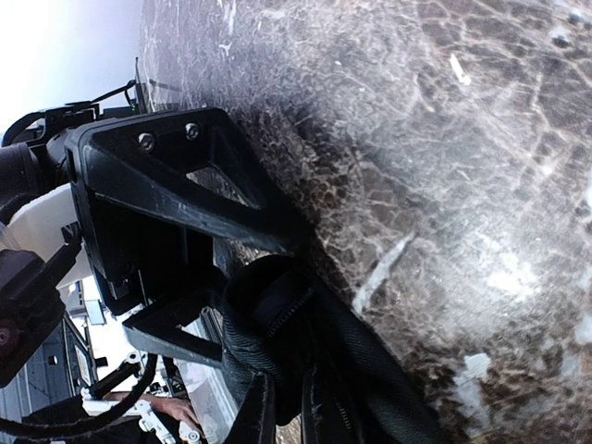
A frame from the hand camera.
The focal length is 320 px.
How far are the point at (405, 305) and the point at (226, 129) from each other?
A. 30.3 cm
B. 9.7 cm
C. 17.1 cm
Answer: B
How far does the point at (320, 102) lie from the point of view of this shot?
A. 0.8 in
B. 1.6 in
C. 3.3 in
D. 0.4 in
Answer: C
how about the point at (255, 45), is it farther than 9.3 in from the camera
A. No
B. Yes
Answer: A
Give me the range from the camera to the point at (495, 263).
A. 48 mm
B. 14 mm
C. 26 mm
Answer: A
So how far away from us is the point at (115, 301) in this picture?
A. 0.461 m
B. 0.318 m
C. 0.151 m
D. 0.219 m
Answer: C
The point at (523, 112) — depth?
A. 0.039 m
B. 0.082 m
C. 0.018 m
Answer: A
